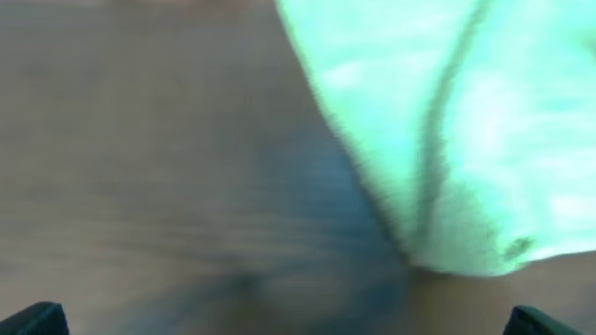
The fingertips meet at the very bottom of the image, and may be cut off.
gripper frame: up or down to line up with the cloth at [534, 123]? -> Down.
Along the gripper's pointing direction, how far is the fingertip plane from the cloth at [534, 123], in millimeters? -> 180 millimeters.
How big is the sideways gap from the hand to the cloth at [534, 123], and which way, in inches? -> 5.7 inches to the right.
